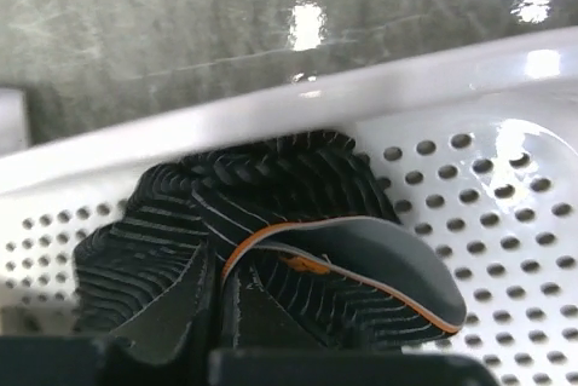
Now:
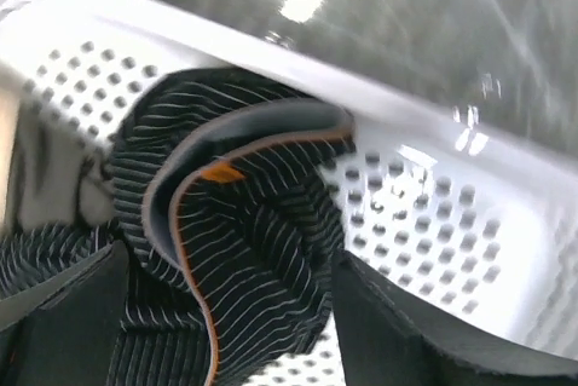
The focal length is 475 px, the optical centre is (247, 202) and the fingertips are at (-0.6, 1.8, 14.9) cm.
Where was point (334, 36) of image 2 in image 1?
[209, 73]
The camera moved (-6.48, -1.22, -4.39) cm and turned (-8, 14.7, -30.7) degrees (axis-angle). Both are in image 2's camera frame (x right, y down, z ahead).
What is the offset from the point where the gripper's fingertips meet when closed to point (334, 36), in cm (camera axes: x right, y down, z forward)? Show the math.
In image 1: (209, 73)
Lens distortion: small
With the camera's turn undone = (209, 73) rotated by (8, -14.7, 30.7) degrees = (180, -40)
Shift in x = 180 - 334 = -154 px
Pixels from centre = 180 - 247 = -67 px
Depth = (focal length × move right - pixels from centre × move ahead) / shift = (475 × (-6.48) - (-67) × (-4.39)) / (-154) = (-3078 - 294.13) / (-154) = -3372.13 / (-154) = 21.9 cm
Right of the camera = (x - centre x) × depth / focal length = (334 - 247) × 21.9 / 475 = 4.0 cm
Down from the camera = (y - centre y) × depth / focal length = (36 - 202) × 21.9 / 475 = -7.7 cm
From the fingertips = (right, down, depth) - fingertips = (4.0, -7.7, 21.9) - (-0.6, 1.8, 14.9) = (4.6, -9.5, 7.0) cm
Would the fingertips close on that exact spot? no
